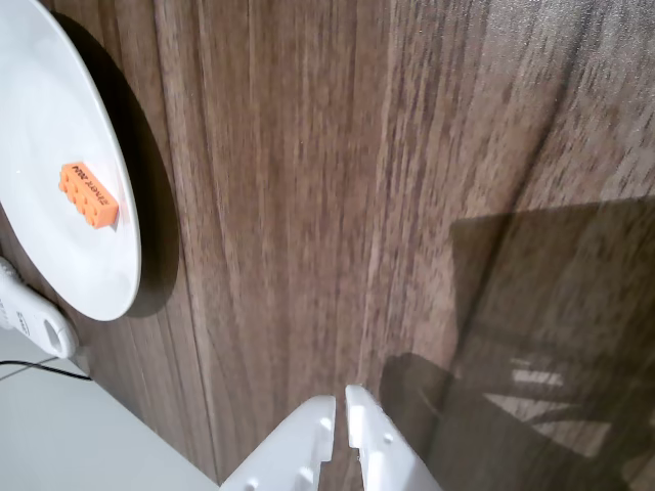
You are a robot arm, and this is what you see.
### In this image, which is closer: the surface at (408, 143) or the surface at (238, 436)?
(1) the surface at (238, 436) (2) the surface at (408, 143)
(2)

### What's the depth of the surface at (249, 76) in this frame?
(1) 120cm (2) 58cm (3) 28cm (4) 13cm
(4)

### What is the depth value of the surface at (447, 154)?
(1) 3cm (2) 4cm (3) 6cm (4) 10cm
(4)

### distance camera the surface at (50, 356)
(1) 49cm (2) 133cm (3) 81cm (4) 219cm
(1)

### Camera-to-surface at (387, 232) range?
(1) 18cm (2) 5cm (3) 8cm (4) 12cm
(4)

### I'm wondering how far the surface at (387, 232) is from the surface at (447, 154).
(1) 2cm (2) 5cm (3) 9cm (4) 3cm
(4)

### Could you check if the surface at (413, 126) is closer to the camera than 20cm?
(1) Yes (2) No
(1)

